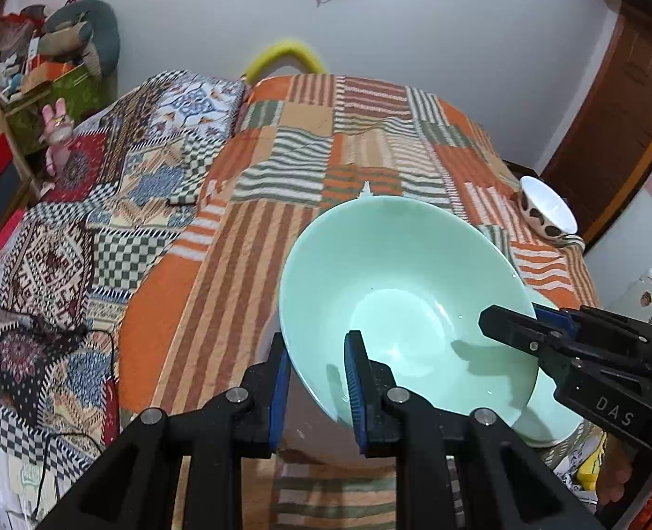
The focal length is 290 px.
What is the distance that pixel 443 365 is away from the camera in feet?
0.48

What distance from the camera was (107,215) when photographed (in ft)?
1.31

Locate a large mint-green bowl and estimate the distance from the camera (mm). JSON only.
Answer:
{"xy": [395, 292], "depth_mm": 164}

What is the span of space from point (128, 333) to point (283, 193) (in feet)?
0.84

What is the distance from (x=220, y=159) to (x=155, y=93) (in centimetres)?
34.6

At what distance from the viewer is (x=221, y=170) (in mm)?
463

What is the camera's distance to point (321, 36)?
3.527ft

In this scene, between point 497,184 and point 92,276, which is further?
point 497,184

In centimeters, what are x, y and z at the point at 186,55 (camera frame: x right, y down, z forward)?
(-67.7, -103.4, 101.1)

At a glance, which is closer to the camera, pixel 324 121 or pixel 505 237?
pixel 505 237

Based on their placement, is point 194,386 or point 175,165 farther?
point 175,165

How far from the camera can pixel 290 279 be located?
122mm

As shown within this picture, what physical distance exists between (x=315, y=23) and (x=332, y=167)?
116.2 cm

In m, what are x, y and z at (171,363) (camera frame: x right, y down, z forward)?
(-0.141, 0.090, 0.225)

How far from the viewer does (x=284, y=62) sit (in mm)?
1152

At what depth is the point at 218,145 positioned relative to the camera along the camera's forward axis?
52.1cm

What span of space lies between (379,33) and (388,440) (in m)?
1.60

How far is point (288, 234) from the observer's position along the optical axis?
333 millimetres

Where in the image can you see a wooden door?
(618, 128)
